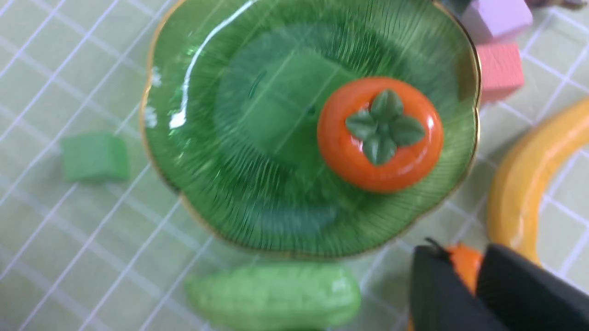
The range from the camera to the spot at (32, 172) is 364 mm.
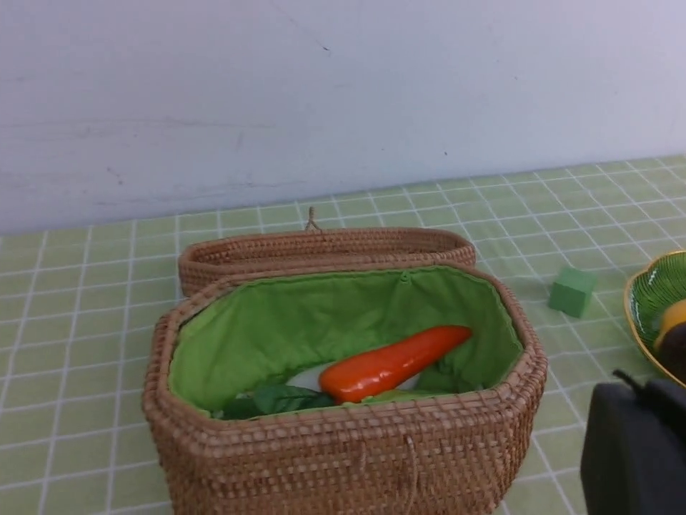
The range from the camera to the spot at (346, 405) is 398 mm.
